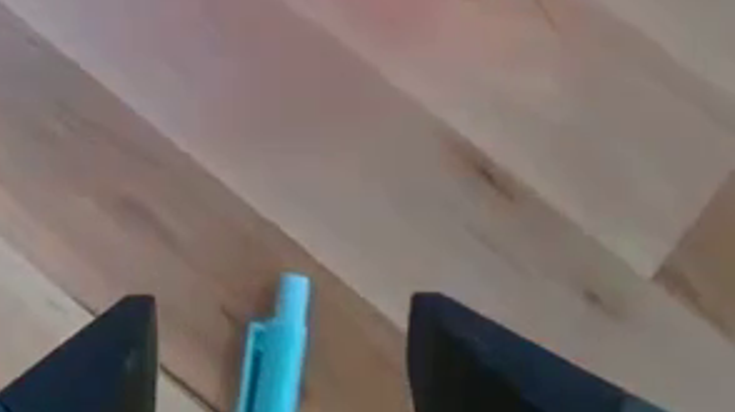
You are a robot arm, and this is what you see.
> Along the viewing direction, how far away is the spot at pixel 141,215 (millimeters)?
Roughly 187 mm
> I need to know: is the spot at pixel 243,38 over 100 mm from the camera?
Yes
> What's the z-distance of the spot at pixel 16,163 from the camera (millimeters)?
Roughly 184 mm
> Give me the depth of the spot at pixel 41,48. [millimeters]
Roughly 187 mm
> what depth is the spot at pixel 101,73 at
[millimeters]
Roughly 188 mm
